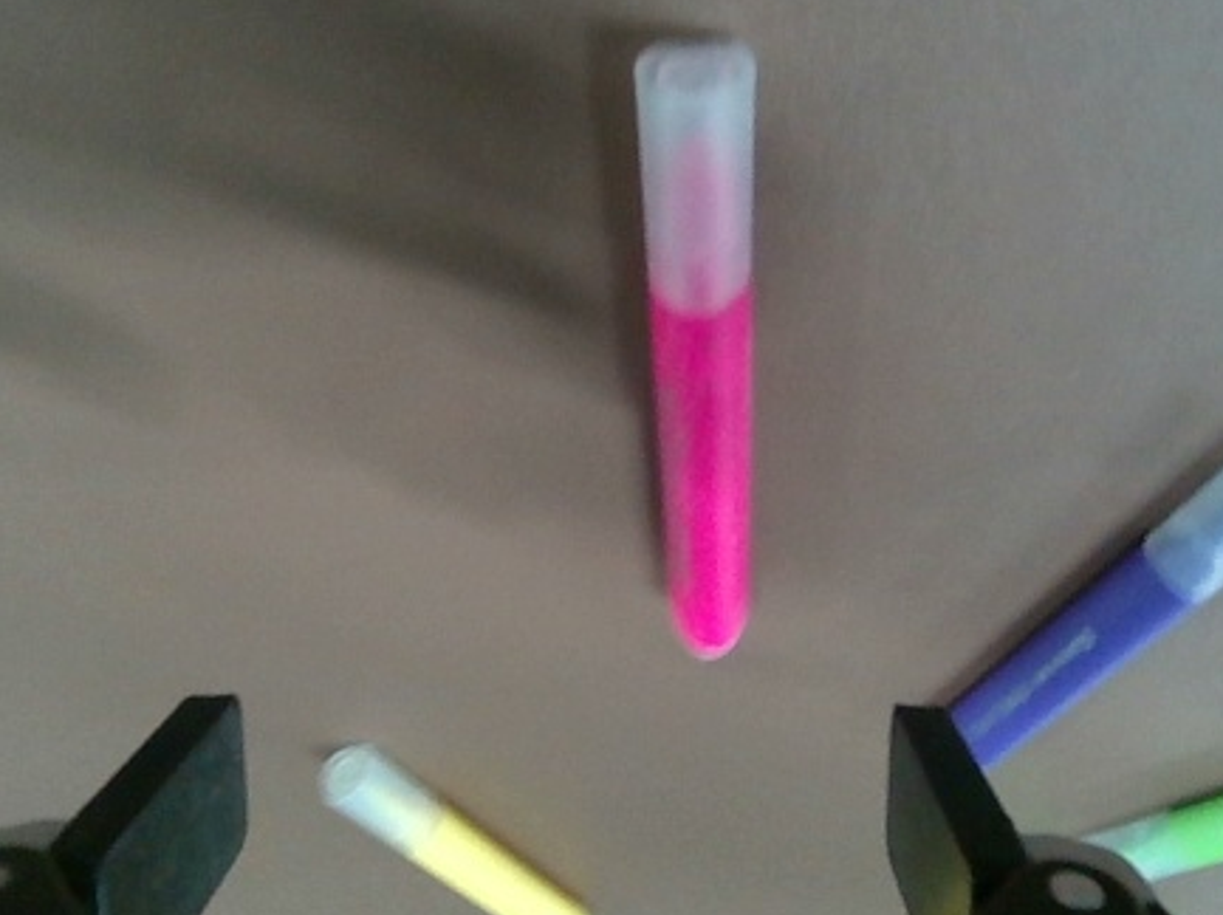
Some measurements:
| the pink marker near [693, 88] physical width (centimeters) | 1.5 |
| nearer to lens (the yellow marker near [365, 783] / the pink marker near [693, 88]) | pink marker |
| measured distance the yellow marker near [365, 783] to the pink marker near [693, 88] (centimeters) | 21.6 |
